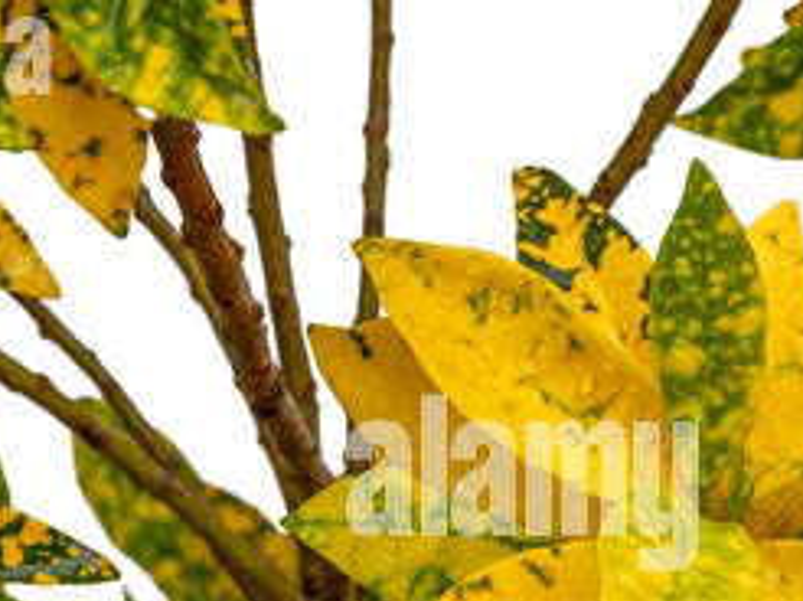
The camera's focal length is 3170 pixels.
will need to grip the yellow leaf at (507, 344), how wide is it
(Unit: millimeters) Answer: 49
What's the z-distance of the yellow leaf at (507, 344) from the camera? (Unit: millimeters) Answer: 1006
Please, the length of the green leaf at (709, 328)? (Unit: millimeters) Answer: 106
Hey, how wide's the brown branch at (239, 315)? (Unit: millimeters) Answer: 14
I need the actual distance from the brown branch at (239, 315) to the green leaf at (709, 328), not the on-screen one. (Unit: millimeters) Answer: 166
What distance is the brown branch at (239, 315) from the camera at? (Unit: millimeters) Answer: 1061
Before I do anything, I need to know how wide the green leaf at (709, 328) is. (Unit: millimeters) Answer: 35
